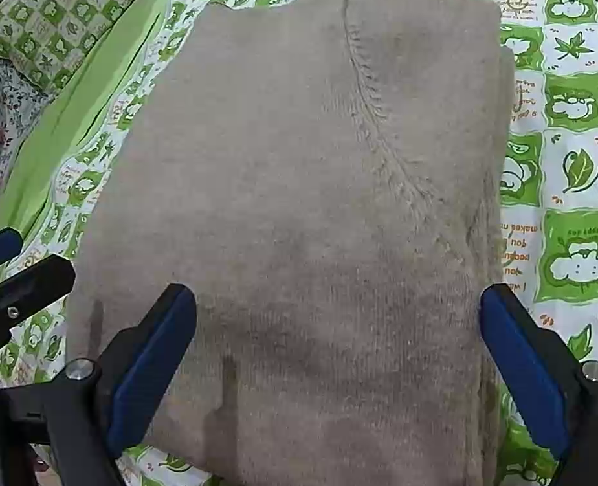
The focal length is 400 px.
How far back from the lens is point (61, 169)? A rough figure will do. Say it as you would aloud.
Thirty-eight centimetres.
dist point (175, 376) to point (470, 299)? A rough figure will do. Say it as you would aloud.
Thirteen centimetres.
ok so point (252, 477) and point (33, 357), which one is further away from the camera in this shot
Point (33, 357).
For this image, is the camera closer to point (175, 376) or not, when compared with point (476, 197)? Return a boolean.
False
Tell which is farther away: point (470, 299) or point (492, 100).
Point (492, 100).
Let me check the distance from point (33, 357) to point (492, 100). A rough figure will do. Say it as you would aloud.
Thirty-eight centimetres.
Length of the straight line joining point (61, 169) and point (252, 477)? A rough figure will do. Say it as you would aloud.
Thirty-eight centimetres.
